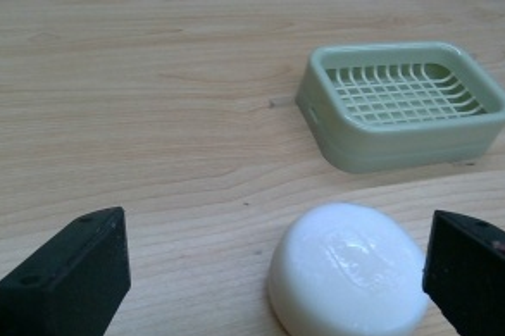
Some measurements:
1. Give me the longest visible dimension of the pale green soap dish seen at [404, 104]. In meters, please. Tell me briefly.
0.131 meters, roughly.
